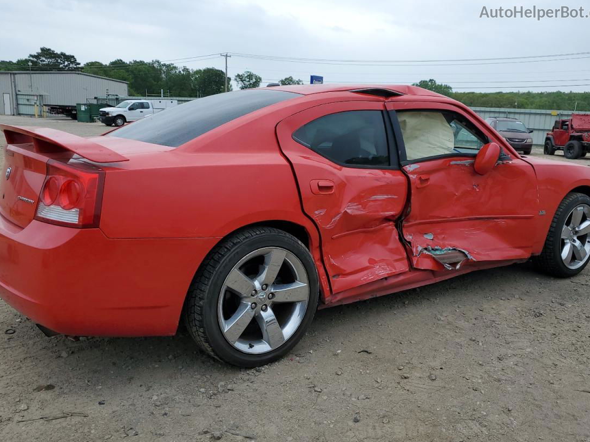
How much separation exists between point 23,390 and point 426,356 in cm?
209

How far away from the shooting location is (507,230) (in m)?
3.88

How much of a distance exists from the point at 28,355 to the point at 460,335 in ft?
8.23

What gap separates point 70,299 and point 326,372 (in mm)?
1319

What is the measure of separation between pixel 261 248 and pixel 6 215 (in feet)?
4.20

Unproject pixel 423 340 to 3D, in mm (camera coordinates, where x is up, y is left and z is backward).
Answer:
(-730, -789, -3101)

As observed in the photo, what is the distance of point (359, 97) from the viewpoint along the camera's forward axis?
10.7ft

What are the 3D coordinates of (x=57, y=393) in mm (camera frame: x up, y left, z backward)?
(-818, 1124, -2437)

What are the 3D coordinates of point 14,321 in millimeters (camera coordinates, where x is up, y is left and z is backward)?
(-615, 1721, -3171)

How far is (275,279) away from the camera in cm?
275

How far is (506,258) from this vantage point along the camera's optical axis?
3.89 m

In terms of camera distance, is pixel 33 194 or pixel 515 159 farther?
pixel 515 159

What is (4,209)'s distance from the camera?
264cm

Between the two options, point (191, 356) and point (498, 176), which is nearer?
point (191, 356)

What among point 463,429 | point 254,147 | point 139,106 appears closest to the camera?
point 463,429

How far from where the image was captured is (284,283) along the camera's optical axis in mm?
2812

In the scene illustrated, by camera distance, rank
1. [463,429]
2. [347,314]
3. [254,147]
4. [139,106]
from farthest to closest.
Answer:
[139,106], [347,314], [254,147], [463,429]

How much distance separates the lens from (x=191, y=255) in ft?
7.94

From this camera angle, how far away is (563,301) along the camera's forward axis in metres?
3.82

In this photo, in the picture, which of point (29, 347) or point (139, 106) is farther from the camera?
point (139, 106)

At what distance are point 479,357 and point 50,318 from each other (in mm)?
2257

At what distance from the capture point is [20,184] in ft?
8.23

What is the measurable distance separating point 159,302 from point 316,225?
37.7 inches
